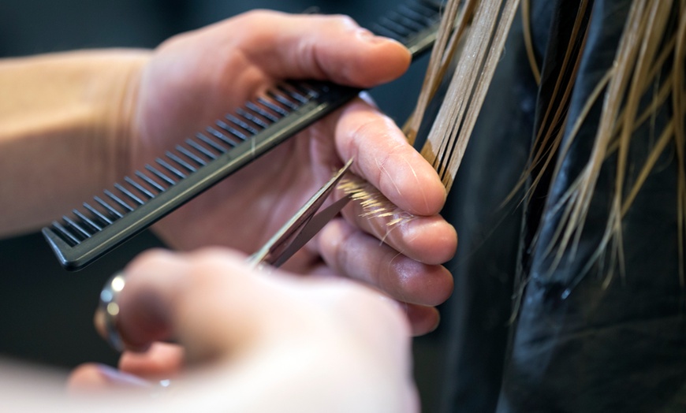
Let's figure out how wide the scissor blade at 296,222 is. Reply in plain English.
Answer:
To grasp the scissor blade at 296,222, the gripper must open about 1.0 cm.
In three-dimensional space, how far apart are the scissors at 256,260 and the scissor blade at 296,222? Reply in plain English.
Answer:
The distance from the scissors at 256,260 to the scissor blade at 296,222 is 2.7 cm.
